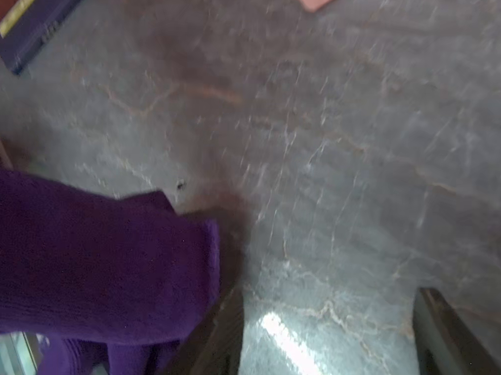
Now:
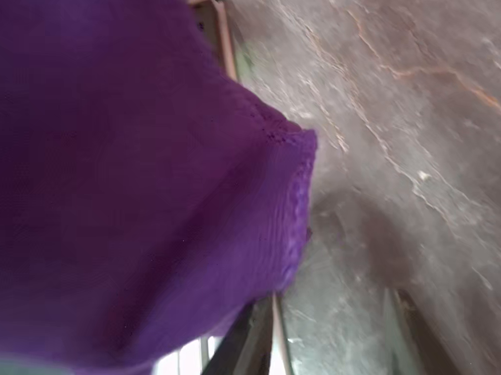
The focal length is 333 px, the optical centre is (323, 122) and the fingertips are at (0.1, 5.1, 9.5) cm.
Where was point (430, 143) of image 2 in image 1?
[178, 155]
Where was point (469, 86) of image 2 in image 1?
[193, 89]
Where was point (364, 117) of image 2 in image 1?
[130, 167]
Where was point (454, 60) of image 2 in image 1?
[179, 74]
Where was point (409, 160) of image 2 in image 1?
[167, 179]
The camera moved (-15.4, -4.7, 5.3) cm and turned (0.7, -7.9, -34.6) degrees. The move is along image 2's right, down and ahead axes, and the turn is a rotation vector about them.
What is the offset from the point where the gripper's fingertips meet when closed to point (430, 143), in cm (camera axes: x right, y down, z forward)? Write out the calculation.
In image 1: (178, 155)
Lens distortion: small
Without the rotation = (178, 155) rotated by (-0.7, 7.9, 34.6) degrees = (233, 86)
Parallax in x = 233 - 430 = -197 px
Pixels from centre = 233 - 323 = -90 px
Depth = (focal length * move right - pixels from centre * move ahead) / parallax = (333 * (-15.4) - (-90) * 5.3) / (-197) = (-5128.2 - (-477)) / (-197) = -4651.2 / (-197) = 23.6 cm
Right of the camera = (x - centre x) * depth / focal length = (430 - 323) * 23.6 / 333 = 7.6 cm
Down from the camera = (y - centre y) * depth / focal length = (143 - 122) * 23.6 / 333 = 1.5 cm
Offset = (right, down, depth) - fingertips = (7.6, 1.5, 23.6) - (0.1, 5.1, 9.5) = (7.5, -3.6, 14.1) cm
Would closing now pinch that exact spot? no
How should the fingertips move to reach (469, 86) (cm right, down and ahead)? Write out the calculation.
In image 1: (193, 89)
Lens distortion: small
Without the rotation = (193, 89) rotated by (-0.7, 7.9, 34.6) degrees = (279, 42)
Parallax in x = 279 - 469 = -190 px
Pixels from centre = 279 - 323 = -44 px
Depth = (focal length * move right - pixels from centre * move ahead) / parallax = (333 * (-15.4) - (-44) * 5.3) / (-190) = (-5128.2 - (-233.2)) / (-190) = -4895 / (-190) = 25.8 cm
Right of the camera ~ 11.3 cm
Down from the camera ~ -2.6 cm
Offset = (right, down, depth) - fingertips = (11.3, -2.6, 25.8) - (0.1, 5.1, 9.5) = (11.2, -7.7, 16.3) cm
Would closing now pinch that exact spot? no
